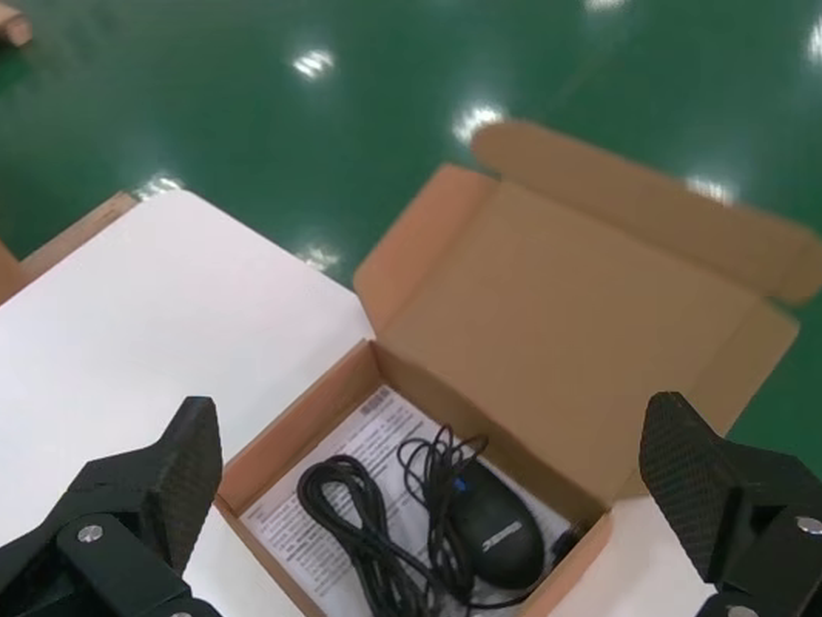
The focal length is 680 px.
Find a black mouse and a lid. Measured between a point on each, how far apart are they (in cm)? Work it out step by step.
Black mouse: at (497, 528), depth ≈ 46.2 cm
Lid: at (565, 281), depth ≈ 49.8 cm
Gap in the image plane ≈ 18.3 cm
Depth gap = 49.8 - 46.2 = 3.6 cm
Total distance = √(gap in the image plane² + depth gap²) = √(18.3² + 3.6²) = 18.7 cm
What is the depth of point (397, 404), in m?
0.582
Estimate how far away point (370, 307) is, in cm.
53.6
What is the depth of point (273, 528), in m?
0.541
